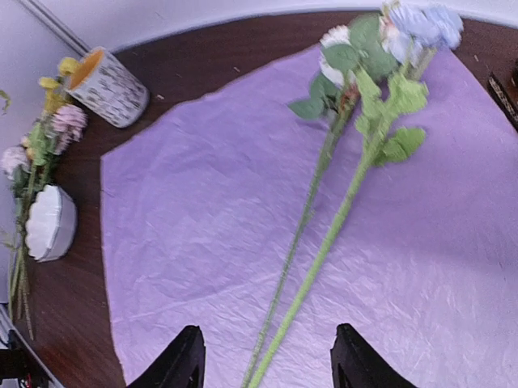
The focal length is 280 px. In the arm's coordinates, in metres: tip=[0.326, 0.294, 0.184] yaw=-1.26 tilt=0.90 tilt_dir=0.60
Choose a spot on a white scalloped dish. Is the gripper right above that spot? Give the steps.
White scalloped dish: at (51, 224)
Where the gripper would land: (327, 319)
Gap right in the image ≈ -0.421 m
Gap up in the image ≈ 0.122 m
Image right, in the arm's axes = (cos(yaw), sin(yaw)) = (cos(-1.26), sin(-1.26)) = (0.306, -0.952)
Image up, in the arm's axes = (-sin(yaw), cos(yaw)) = (0.952, 0.306)
Move = gap right · image right + gap up · image up = -0.421 · (0.306, -0.952) + 0.122 · (0.952, 0.306) = (-0.013, 0.438) m
Target = tip + move = (0.326, 0.294) + (-0.013, 0.438) = (0.313, 0.732) m
Length of the move = √((-0.013)² + 0.438²) = 0.438 m
Lined up (within 0.02 m)? 0.438 ≥ 0.02, so no
